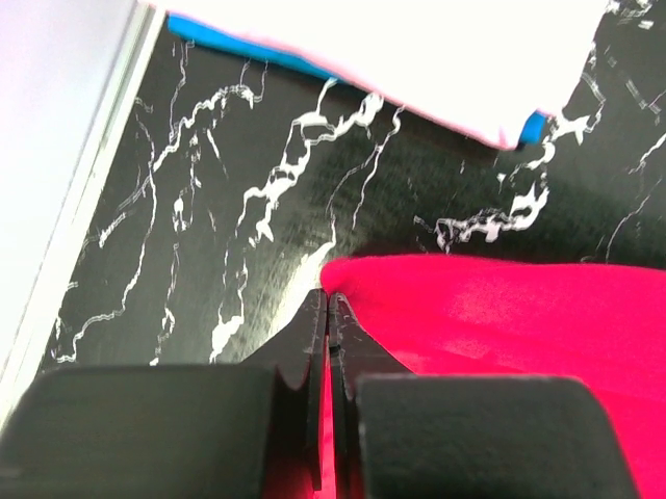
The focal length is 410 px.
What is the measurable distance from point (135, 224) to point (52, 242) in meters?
0.06

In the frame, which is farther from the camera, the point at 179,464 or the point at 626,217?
the point at 626,217

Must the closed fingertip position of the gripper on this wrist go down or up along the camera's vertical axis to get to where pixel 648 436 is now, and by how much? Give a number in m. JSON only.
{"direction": "down", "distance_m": 0.066}

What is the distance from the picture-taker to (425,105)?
0.21 m

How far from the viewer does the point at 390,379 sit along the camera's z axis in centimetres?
3.4

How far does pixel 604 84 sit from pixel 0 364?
0.42m

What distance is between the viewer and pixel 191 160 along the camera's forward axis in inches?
9.96

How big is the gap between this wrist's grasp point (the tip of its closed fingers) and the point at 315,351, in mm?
57

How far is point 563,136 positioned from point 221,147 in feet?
0.66

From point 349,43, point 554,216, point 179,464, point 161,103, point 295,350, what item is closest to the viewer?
point 179,464

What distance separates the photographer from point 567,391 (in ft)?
0.11

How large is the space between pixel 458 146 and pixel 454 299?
0.10m

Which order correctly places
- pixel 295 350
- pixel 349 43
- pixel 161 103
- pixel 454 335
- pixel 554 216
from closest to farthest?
pixel 295 350 → pixel 454 335 → pixel 349 43 → pixel 554 216 → pixel 161 103

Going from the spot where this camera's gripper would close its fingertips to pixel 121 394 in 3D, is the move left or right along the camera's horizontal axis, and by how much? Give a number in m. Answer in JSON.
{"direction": "left", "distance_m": 0.016}

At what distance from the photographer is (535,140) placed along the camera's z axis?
0.22 m

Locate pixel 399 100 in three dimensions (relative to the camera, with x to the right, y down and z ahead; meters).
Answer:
(0.034, -0.081, 0.213)

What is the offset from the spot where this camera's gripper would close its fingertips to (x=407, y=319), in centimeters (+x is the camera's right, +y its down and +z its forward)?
(3.3, 0.9, 2.7)

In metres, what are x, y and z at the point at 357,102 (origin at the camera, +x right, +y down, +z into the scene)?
(0.013, -0.089, 0.238)

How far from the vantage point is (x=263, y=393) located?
0.04m

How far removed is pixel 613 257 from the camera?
223 millimetres

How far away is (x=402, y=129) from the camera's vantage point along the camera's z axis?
23.6 cm

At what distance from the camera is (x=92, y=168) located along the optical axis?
262mm

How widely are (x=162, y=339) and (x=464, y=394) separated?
0.26 meters

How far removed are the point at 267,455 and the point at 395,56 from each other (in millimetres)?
204

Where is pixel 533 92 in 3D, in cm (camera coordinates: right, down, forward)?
(9.6, -7.8, 19.4)

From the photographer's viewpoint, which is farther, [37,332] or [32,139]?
[37,332]
